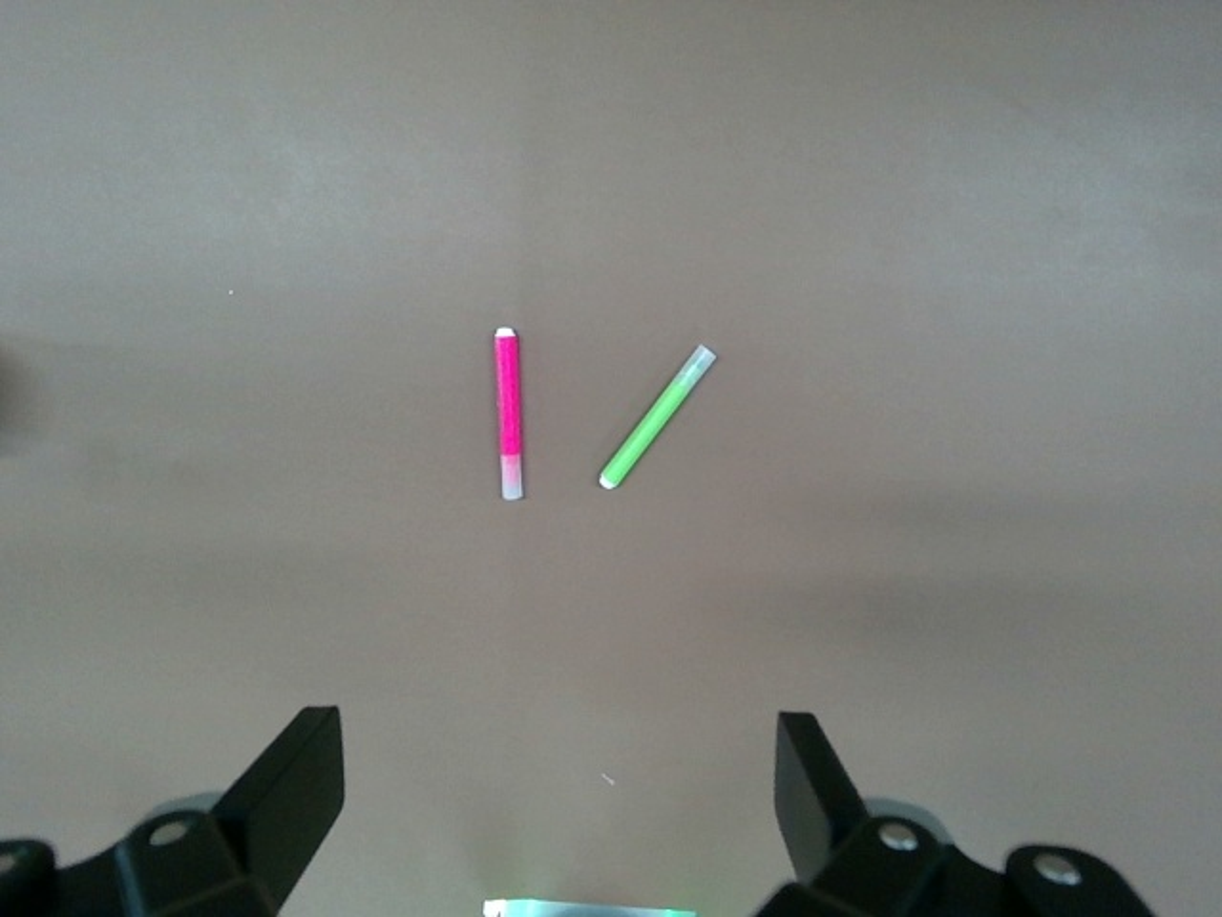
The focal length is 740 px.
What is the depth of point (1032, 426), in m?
0.57
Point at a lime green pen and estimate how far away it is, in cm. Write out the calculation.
Pixel: (701, 358)
Edges: (603, 487), (708, 350)
Span in the image = √((708 - 603)² + (487 - 350)²) = 173 px
True span ≈ 13.3 cm
Depth = focal length · true span / span in the image = 740 · 13.3 / 173 = 56.9 cm
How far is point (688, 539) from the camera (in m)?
0.60
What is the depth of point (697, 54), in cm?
52.5
